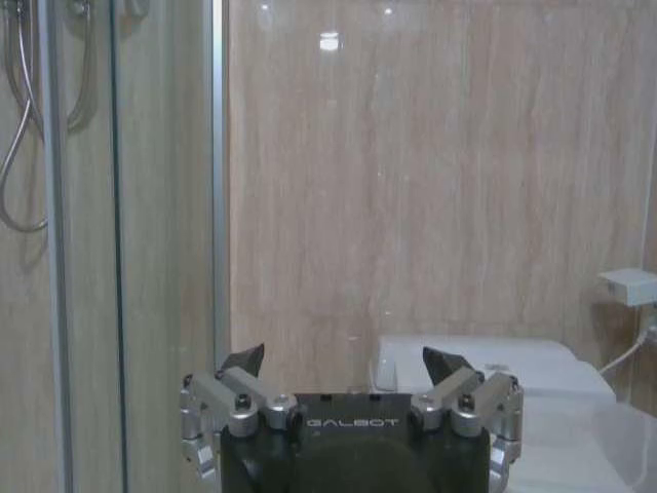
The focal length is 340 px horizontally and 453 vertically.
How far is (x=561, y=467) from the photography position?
1.470 ft

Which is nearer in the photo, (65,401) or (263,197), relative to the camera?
(65,401)

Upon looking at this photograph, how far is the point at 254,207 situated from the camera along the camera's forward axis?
0.84 meters

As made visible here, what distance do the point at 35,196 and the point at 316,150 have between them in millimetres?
695

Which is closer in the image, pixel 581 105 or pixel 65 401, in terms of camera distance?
pixel 65 401

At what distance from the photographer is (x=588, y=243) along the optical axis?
2.734 ft

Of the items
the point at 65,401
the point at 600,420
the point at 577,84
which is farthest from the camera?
the point at 577,84

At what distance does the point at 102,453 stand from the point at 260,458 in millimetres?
496

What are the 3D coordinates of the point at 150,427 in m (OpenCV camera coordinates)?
(-0.330, 0.238, 0.596)

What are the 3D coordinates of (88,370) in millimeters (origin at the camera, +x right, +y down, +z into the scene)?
(-329, 120, 444)

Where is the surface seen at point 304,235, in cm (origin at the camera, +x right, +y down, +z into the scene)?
(-7.4, -2.8, 84.1)

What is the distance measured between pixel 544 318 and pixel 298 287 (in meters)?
0.63

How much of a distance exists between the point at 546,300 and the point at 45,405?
1.27 metres

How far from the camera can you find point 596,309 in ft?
2.78

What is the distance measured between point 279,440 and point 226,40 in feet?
2.76

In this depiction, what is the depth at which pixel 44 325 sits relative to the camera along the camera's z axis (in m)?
0.83

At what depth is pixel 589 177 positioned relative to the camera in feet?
2.69

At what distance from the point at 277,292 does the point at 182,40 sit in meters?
0.48

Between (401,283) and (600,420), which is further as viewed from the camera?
(401,283)

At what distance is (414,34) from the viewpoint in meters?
0.80

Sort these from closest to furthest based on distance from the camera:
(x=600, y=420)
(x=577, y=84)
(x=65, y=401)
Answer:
(x=65, y=401) → (x=600, y=420) → (x=577, y=84)

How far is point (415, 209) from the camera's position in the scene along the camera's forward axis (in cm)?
83.2

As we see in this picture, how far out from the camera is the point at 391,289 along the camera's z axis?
85.1 cm
